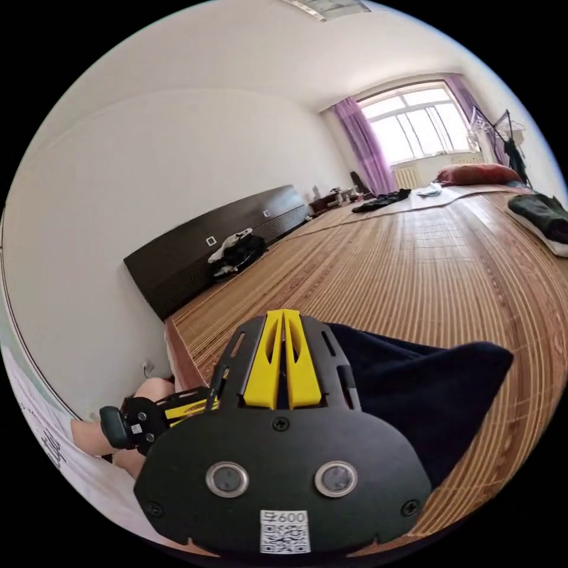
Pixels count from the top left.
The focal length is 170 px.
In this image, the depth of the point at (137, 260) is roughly 112 cm.
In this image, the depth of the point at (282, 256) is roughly 108 cm.
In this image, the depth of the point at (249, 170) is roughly 179 cm.
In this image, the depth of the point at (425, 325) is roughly 24 cm.
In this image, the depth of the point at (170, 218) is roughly 130 cm.
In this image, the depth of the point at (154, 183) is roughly 112 cm.
